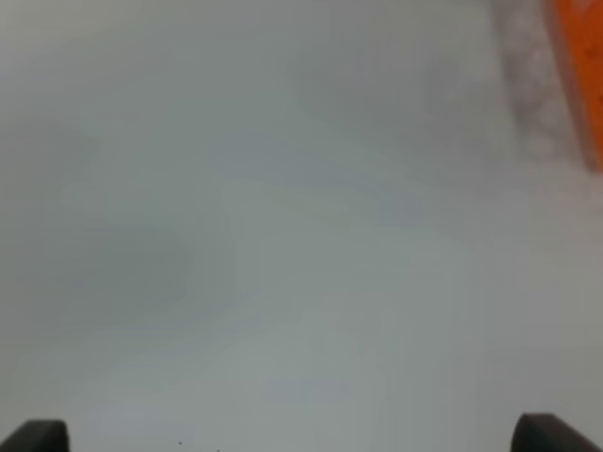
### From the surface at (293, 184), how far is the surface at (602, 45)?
7.6 inches

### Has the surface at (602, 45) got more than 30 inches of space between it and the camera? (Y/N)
N

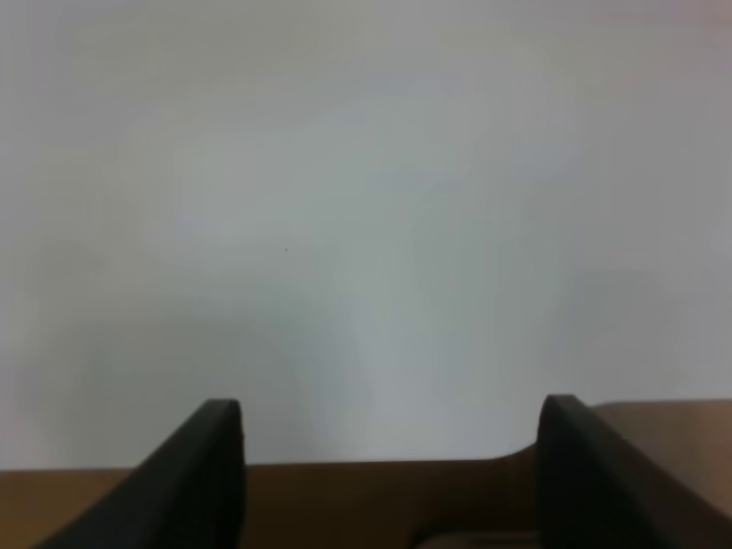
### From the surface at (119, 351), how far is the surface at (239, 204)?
3.5 inches

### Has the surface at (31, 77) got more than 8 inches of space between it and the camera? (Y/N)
Y

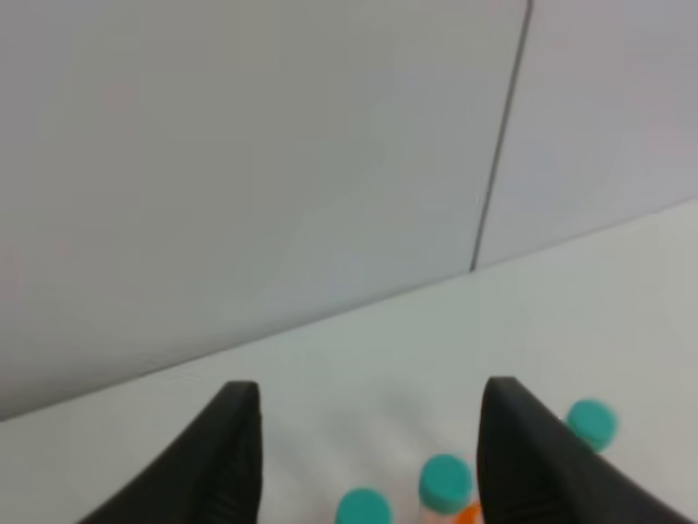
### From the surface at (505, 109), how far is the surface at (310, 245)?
6.2 inches

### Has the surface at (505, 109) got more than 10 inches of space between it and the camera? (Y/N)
Y

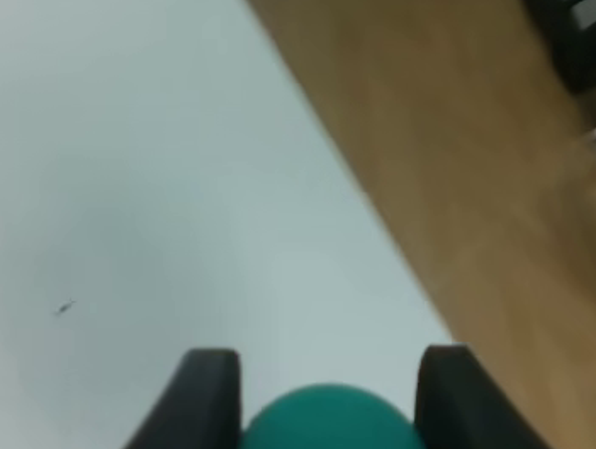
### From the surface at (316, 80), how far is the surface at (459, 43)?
34.0 inches

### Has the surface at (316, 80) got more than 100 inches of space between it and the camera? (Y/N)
N

